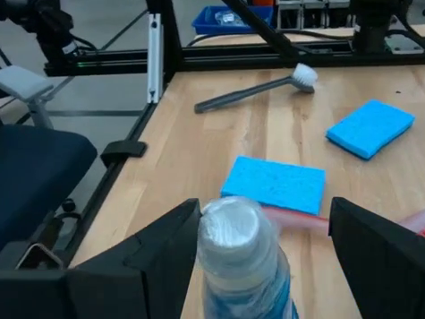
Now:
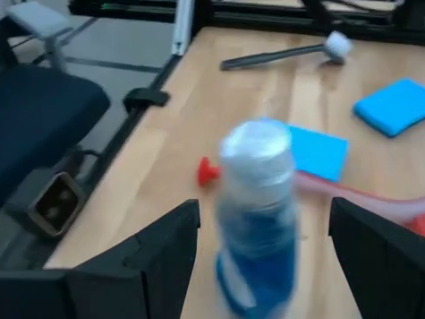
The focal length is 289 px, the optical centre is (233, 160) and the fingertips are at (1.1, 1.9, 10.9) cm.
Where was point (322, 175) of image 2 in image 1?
[302, 209]
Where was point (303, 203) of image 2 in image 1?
[287, 241]
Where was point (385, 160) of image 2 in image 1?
[363, 184]
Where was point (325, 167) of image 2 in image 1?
[304, 200]
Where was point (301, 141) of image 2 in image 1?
[280, 176]
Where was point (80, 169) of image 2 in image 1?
[60, 233]
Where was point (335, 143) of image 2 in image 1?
[313, 174]
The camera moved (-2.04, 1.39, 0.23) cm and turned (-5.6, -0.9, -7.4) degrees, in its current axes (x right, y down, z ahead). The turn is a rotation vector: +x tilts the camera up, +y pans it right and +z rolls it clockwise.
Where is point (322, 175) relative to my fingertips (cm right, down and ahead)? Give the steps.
In image 1: (302, 209)
Lens distortion: small
With the camera's turn undone = (302, 209) rotated by (5.6, 0.9, 7.4) degrees = (301, 189)
Shift in x = 301 - 322 = -21 px
Pixels from centre = 301 - 233 = 68 px
Depth = (focal length * move right - pixels from centre * move ahead) / shift = (289 * (-2.04) - 68 * 0.23) / (-21) = (-589.56 - 15.64) / (-21) = -605.2 / (-21) = 28.8 cm
Right of the camera = (x - centre x) * depth / focal length = (322 - 233) * 28.8 / 289 = 8.9 cm
Down from the camera = (y - centre y) * depth / focal length = (175 - 160) * 28.8 / 289 = 1.5 cm
Offset = (right, down, depth) - fingertips = (8.9, 1.5, 28.8) - (1.1, 1.9, 10.9) = (7.8, -0.4, 17.9) cm
Between the fingers? no
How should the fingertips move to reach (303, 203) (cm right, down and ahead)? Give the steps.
In image 1: (287, 241)
Lens distortion: small
With the camera's turn undone = (287, 241) rotated by (5.6, 0.9, 7.4) degrees = (282, 218)
Shift in x = 282 - 303 = -21 px
Pixels from centre = 282 - 233 = 49 px
Depth = (focal length * move right - pixels from centre * move ahead) / shift = (289 * (-2.04) - 49 * 0.23) / (-21) = (-589.56 - 11.27) / (-21) = -600.83 / (-21) = 28.6 cm
Right of the camera = (x - centre x) * depth / focal length = (303 - 233) * 28.6 / 289 = 6.9 cm
Down from the camera = (y - centre y) * depth / focal length = (203 - 160) * 28.6 / 289 = 4.3 cm
Offset = (right, down, depth) - fingertips = (6.9, 4.3, 28.6) - (1.1, 1.9, 10.9) = (5.8, 2.4, 17.7) cm
Between the fingers? no
